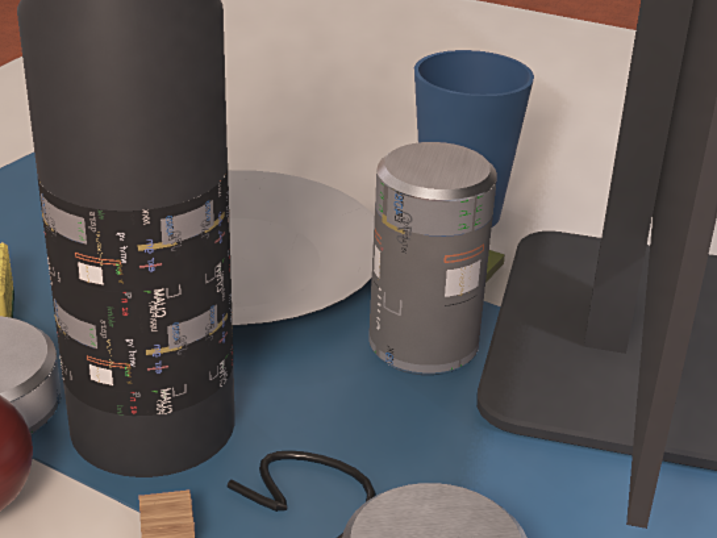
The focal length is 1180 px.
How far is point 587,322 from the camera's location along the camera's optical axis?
71.9cm

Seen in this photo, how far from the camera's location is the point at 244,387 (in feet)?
2.196

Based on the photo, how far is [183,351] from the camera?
0.570 metres

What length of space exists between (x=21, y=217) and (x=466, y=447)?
0.376 meters

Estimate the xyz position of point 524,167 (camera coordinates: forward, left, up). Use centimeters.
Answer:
(92.5, -13.0, 8.0)

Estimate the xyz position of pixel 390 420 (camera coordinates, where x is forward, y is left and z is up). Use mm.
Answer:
(648, -17, -83)

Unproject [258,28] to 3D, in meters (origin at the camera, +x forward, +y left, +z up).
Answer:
(1.167, 0.098, 0.237)

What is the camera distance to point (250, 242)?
79.9cm

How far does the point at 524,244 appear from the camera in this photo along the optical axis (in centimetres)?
79.9

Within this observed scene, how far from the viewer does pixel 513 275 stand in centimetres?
76.3

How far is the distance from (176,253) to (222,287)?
44mm

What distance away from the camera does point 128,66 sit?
0.487 metres

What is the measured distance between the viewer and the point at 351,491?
0.598 meters

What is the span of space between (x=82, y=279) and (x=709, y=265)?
0.433 m

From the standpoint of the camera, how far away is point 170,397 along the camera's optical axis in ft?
1.903
